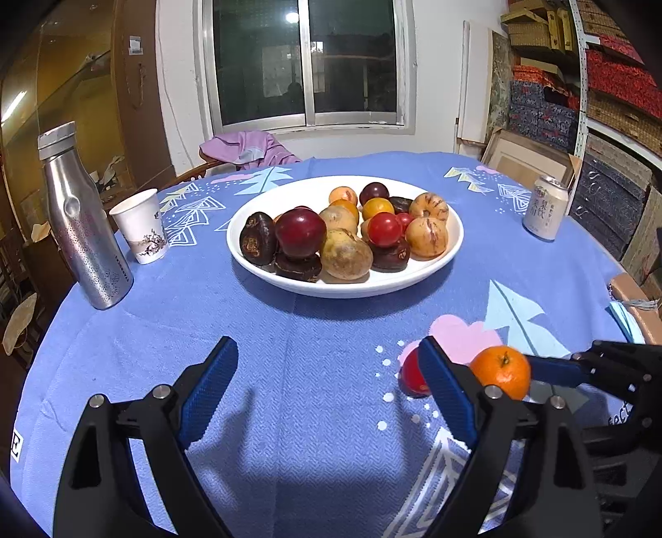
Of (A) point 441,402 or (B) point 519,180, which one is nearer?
(A) point 441,402

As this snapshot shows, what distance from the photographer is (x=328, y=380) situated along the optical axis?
0.521ft

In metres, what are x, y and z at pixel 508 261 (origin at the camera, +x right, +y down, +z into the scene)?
(0.217, -0.013, 0.247)

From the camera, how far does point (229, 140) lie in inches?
37.24

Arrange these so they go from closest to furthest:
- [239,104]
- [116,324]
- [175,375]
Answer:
[175,375] → [116,324] → [239,104]

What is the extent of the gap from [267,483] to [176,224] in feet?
1.275

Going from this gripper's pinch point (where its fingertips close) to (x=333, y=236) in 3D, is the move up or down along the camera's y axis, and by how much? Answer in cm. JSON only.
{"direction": "up", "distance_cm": 6.3}

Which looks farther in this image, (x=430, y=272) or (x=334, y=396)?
(x=430, y=272)

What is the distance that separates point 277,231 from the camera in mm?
192

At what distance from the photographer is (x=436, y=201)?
249 millimetres

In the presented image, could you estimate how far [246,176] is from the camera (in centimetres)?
48.6

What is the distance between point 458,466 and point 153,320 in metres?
0.274

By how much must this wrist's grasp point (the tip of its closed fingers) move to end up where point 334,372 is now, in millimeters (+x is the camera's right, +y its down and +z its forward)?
(5, 33, 34)

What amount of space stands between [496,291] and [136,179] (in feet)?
4.098

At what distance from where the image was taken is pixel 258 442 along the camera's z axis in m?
0.125

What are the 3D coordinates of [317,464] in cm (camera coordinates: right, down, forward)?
(-0.6, 10.9, 11.5)

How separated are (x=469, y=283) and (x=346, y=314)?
0.130m

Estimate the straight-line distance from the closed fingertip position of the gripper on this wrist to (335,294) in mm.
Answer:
58

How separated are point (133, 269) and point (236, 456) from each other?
11.10 inches

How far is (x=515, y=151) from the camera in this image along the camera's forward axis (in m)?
0.985

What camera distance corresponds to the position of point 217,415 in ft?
0.449

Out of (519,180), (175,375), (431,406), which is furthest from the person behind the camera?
(519,180)

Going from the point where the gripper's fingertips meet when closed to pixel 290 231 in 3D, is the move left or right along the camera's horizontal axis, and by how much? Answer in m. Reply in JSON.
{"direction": "left", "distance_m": 0.027}

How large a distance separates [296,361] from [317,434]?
5.6 cm

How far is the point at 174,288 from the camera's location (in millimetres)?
237

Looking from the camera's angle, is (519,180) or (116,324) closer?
(116,324)

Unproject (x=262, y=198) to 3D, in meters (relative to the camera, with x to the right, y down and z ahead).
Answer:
(-0.086, -0.099, 0.321)
